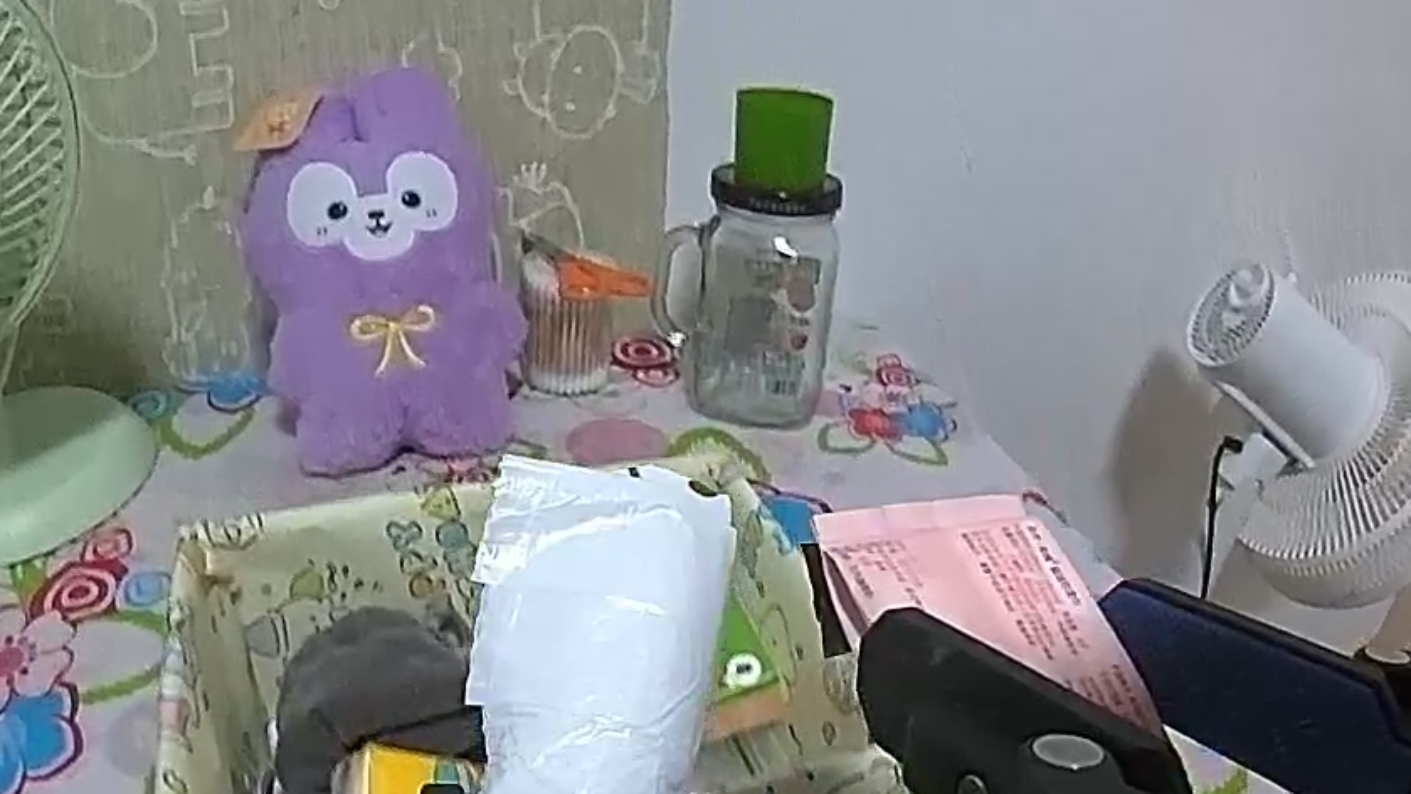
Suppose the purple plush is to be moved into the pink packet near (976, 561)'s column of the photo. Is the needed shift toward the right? yes
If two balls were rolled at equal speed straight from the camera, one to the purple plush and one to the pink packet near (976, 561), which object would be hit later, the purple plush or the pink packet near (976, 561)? the purple plush
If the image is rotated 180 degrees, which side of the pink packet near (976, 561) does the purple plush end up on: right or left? right
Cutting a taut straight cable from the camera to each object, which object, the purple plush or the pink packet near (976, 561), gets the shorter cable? the pink packet
